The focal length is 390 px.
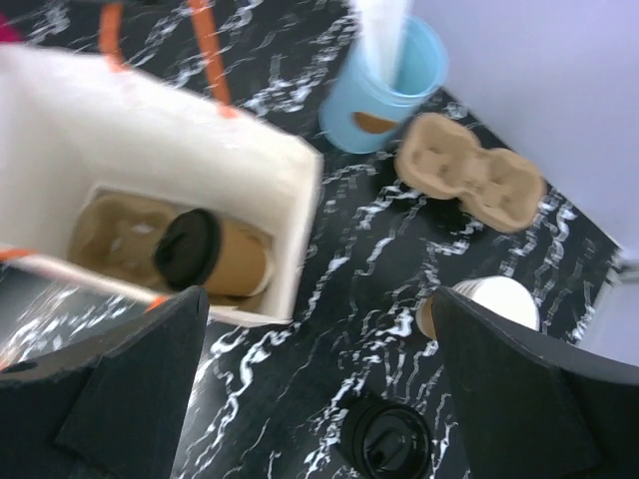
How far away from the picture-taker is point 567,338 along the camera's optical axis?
23.91 inches

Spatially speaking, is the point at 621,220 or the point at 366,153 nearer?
the point at 366,153

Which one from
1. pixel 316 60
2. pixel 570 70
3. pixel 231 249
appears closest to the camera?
pixel 231 249

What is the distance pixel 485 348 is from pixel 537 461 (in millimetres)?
28

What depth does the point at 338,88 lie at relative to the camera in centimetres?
49.6

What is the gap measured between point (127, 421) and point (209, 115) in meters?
0.23

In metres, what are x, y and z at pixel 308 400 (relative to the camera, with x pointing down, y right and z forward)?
(0.198, -0.019, 0.491)

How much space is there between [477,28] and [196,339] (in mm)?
563

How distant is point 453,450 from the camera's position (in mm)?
527

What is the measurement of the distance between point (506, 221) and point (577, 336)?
246mm

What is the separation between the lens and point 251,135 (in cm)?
26.7

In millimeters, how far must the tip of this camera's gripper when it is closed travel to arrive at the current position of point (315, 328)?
372

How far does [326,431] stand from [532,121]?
53.1cm

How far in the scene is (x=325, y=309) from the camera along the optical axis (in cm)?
51.8

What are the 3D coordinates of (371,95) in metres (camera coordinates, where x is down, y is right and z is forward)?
(-0.167, 0.054, 0.438)

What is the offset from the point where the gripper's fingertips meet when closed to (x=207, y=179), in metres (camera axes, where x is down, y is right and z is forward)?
(-0.080, -0.107, 0.216)

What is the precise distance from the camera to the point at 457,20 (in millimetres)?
528

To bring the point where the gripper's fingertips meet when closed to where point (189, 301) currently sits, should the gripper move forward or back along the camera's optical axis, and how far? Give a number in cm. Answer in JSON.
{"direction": "back", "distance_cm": 2.2}

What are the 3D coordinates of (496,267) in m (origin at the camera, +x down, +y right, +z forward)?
(0.037, 0.266, 0.597)

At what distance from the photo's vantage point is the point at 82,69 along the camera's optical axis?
258 mm

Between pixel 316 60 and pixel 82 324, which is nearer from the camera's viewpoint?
pixel 82 324

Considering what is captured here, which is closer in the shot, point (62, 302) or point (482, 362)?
point (482, 362)

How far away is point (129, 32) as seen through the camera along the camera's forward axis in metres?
0.52

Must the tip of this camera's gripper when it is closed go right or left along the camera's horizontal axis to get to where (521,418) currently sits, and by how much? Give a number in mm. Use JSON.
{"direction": "right", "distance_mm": 44}

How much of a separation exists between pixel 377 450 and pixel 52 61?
0.46m

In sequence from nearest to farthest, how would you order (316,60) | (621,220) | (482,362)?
(482,362) < (316,60) < (621,220)

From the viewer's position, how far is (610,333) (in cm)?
62.7
